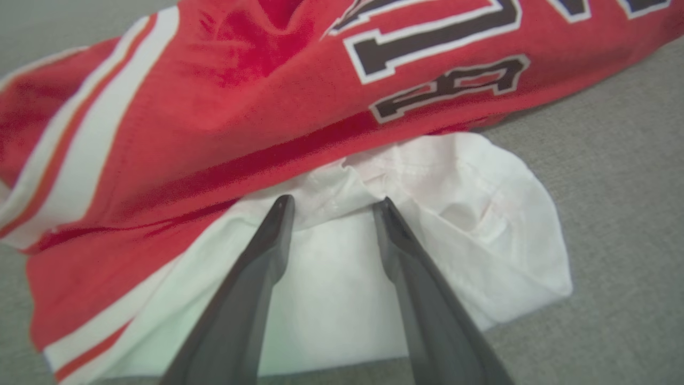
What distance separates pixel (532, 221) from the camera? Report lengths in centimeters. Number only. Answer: 9.2
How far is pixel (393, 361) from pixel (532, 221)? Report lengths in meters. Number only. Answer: 0.069
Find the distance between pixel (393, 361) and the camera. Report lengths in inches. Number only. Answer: 3.5
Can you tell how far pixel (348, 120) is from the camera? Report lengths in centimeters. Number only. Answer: 9.7
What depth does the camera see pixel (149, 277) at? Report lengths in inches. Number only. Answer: 3.6
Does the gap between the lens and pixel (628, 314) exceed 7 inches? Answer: no
